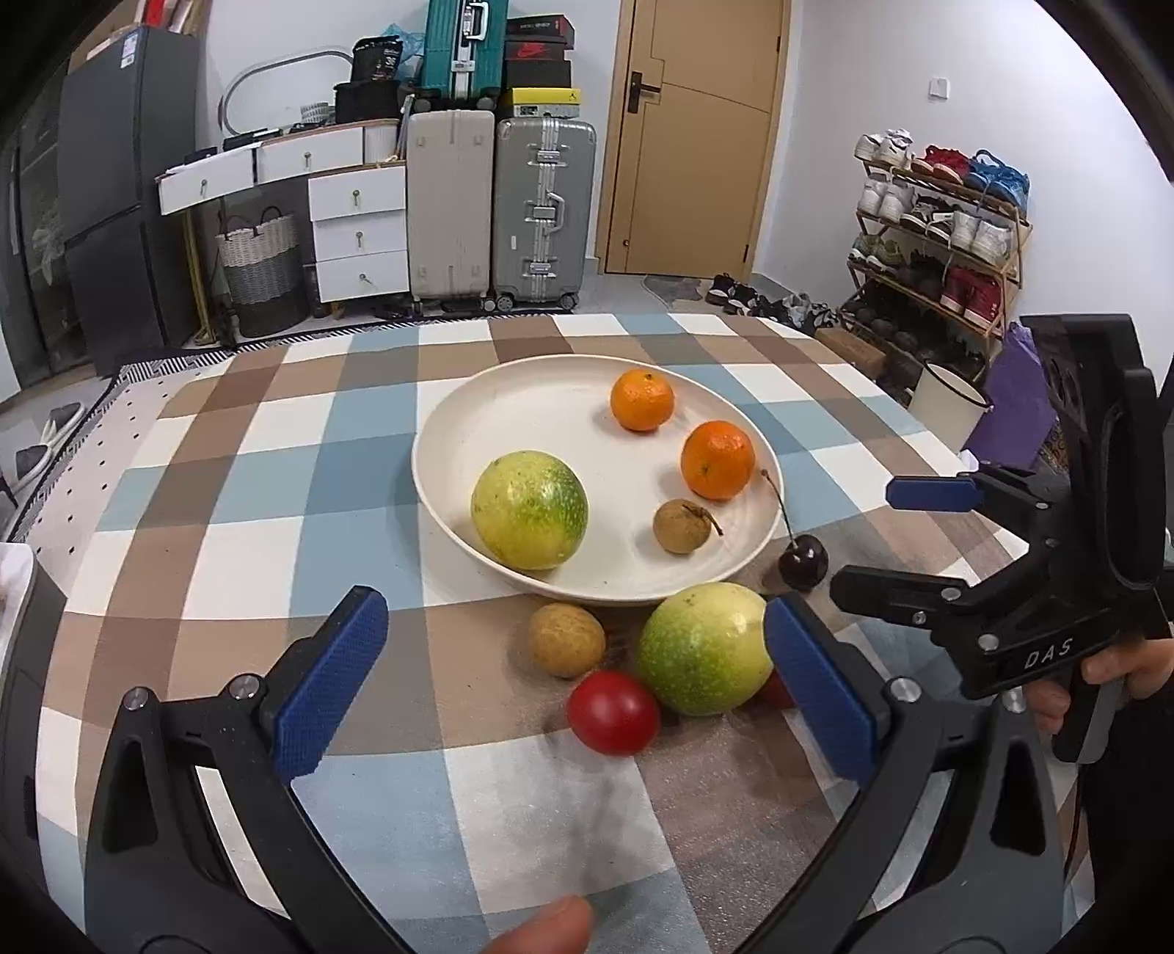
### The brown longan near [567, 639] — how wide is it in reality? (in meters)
0.033 meters, roughly.

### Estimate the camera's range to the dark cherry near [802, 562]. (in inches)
Close to 8.7 inches.

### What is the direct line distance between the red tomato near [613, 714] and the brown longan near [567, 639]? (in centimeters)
It comes to 3.7 centimeters.

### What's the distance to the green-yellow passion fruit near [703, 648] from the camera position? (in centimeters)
Roughly 15.1 centimeters from the viewpoint.

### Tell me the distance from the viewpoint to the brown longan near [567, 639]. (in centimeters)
It's roughly 17.2 centimeters from the lens.

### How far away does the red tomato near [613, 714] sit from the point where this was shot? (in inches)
The depth is 5.8 inches.

